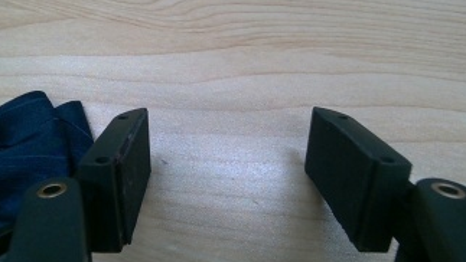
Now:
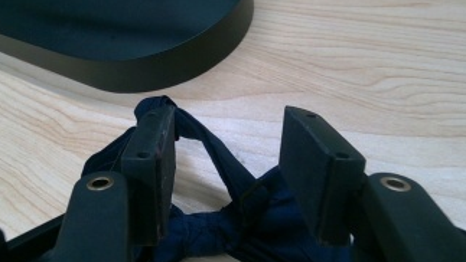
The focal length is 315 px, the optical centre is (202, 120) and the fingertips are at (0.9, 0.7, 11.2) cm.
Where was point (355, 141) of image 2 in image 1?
[127, 65]
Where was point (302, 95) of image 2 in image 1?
[72, 22]
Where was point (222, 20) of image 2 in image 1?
out of view
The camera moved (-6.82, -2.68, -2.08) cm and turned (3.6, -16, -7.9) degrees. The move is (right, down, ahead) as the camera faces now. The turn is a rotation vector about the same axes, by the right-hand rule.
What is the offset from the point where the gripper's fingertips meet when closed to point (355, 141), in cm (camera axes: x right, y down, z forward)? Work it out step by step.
Match in image 1: (127, 65)
Lens distortion: small
With the camera's turn undone = (127, 65) rotated by (-3.6, 16, 7.9) degrees = (223, 83)
Shift in x = 223 − 355 = -132 px
Pixels from centre = 223 − 202 = 21 px
Depth = (focal length × move right − pixels from centre × move ahead) ÷ shift = (315 × (-6.82) − 21 × (-2.08)) ÷ (-132) = (-2148.3 − (-43.68)) ÷ (-132) = -2104.62 ÷ (-132) = 15.9 cm
Right of the camera = (x − centre x) × depth ÷ focal length = (355 − 202) × 15.9 ÷ 315 = 7.7 cm
Down from the camera = (y − centre y) × depth ÷ focal length = (141 − 120) × 15.9 ÷ 315 = 1.1 cm
Offset = (right, down, depth) − fingertips = (7.7, 1.1, 15.9) − (0.9, 0.7, 11.2) = (6.8, 0.4, 4.7) cm
Between the fingers? no
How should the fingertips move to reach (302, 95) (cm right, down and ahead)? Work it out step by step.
Match in image 1: (72, 22)
Lens distortion: small
With the camera's turn undone = (72, 22) rotated by (-3.6, 16, 7.9) degrees = (180, 39)
Shift in x = 180 − 302 = -122 px
Pixels from centre = 180 − 202 = -22 px
Depth = (focal length × move right − pixels from centre × move ahead) ÷ shift = (315 × (-6.82) − (-22) × (-2.08)) ÷ (-122) = (-2148.3 − 45.76) ÷ (-122) = -2194.06 ÷ (-122) = 18.0 cm
Right of the camera = (x − centre x) × depth ÷ focal length = (302 − 202) × 18.0 ÷ 315 = 5.7 cm
Down from the camera = (y − centre y) × depth ÷ focal length = (95 − 120) × 18.0 ÷ 315 = -1.4 cm
Offset = (right, down, depth) − fingertips = (5.7, -1.4, 18.0) − (0.9, 0.7, 11.2) = (4.8, -2.1, 6.8) cm
Between the fingers? no
